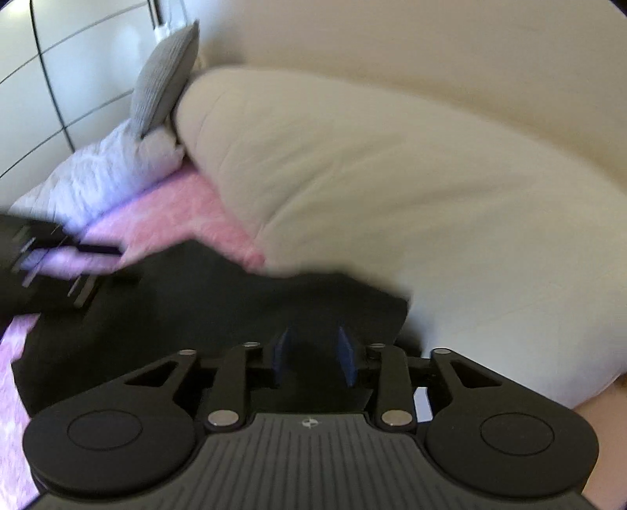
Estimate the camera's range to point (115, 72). About 123.1 centimetres.
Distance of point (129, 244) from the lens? About 54.1 centimetres.
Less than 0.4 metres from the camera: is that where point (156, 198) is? No.
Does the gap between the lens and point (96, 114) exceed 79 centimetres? Yes.
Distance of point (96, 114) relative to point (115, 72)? About 30.1 centimetres.
